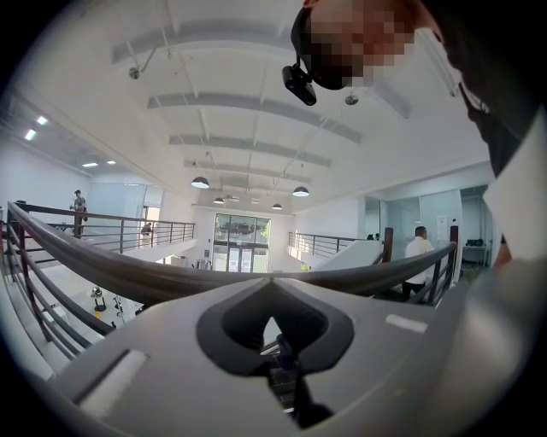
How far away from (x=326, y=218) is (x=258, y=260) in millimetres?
3425

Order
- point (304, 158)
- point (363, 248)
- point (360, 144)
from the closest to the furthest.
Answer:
point (363, 248) → point (360, 144) → point (304, 158)

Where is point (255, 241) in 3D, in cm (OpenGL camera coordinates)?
(-71.7, -102.4, -552.1)

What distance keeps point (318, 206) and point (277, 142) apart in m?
2.238

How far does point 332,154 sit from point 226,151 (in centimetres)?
281.6

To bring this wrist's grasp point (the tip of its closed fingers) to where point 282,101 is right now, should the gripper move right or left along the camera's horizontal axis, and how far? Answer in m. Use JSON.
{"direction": "right", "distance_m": 0.155}

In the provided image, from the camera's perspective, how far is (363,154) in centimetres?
219.9

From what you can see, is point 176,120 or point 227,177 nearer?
point 176,120

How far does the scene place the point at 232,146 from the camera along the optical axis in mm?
2789

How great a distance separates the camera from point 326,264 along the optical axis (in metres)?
1.543

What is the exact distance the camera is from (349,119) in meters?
1.814

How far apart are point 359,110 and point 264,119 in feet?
5.655

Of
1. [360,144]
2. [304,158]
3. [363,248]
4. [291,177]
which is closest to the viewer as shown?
[363,248]

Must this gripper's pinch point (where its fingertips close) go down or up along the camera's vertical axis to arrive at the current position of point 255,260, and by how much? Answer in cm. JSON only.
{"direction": "down", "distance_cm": 181.2}

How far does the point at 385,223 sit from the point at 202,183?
15.410 ft

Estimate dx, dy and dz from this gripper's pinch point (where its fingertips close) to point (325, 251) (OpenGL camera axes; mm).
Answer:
(1506, -899, -3413)

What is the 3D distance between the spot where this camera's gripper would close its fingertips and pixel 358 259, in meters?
2.077

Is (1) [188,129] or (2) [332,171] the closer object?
(1) [188,129]

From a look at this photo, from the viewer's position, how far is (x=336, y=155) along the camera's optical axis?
2.995 meters

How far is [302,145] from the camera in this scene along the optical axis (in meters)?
2.698

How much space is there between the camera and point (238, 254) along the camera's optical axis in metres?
5.382

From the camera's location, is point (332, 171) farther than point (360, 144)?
Yes

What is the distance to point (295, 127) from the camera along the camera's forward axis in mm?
2281

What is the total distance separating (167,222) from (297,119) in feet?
13.964

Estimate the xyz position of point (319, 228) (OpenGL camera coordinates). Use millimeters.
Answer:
(1481, -316, -3975)

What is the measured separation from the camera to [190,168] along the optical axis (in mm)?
3907

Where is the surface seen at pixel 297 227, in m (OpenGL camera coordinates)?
(1.099, -0.396, -5.556)
